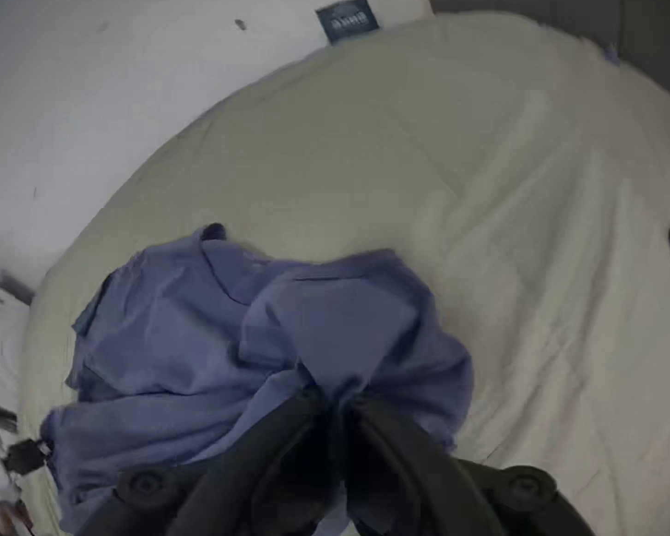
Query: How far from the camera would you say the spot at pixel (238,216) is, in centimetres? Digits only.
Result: 26.3
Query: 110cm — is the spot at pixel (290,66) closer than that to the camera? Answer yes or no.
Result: yes
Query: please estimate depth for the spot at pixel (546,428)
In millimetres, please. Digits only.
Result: 95
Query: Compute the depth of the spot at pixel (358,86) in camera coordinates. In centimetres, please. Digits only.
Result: 33.0
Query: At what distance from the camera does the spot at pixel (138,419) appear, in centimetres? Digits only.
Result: 16.1
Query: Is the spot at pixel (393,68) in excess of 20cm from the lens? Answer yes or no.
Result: yes
